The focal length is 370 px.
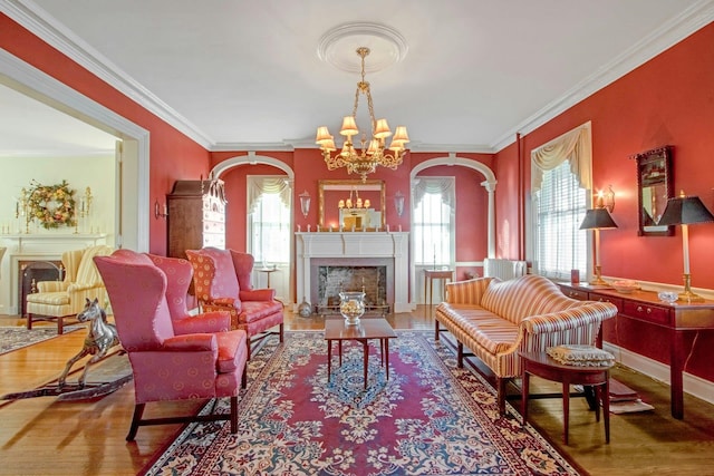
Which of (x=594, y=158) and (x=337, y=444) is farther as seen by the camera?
(x=594, y=158)

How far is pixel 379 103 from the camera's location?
4715 mm

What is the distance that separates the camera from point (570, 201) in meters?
4.75

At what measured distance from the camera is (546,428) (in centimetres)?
248

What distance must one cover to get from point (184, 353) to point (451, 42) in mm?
3264

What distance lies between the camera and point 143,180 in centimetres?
448

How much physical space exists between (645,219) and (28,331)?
7615mm

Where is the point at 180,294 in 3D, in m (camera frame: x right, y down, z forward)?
(-1.49, 0.48, 3.10)

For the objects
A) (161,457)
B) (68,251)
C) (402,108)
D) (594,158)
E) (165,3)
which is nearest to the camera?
(161,457)

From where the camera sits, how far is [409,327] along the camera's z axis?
5398 millimetres

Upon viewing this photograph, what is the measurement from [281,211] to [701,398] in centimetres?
674

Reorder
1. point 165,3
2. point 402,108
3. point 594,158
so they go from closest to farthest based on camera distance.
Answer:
point 165,3, point 594,158, point 402,108

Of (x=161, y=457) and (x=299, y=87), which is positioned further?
(x=299, y=87)

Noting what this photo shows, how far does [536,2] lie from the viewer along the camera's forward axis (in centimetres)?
272

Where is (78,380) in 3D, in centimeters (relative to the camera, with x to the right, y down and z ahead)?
(-246, 126, 326)

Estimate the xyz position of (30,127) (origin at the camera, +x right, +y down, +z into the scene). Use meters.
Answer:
(-4.73, -1.60, 5.34)

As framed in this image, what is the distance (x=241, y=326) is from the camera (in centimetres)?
391

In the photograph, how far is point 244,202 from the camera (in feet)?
25.3

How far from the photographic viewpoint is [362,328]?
3486mm

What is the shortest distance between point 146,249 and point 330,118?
300 centimetres

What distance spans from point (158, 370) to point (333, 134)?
467 centimetres

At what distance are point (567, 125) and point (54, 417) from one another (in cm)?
593

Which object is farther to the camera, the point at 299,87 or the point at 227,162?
the point at 227,162
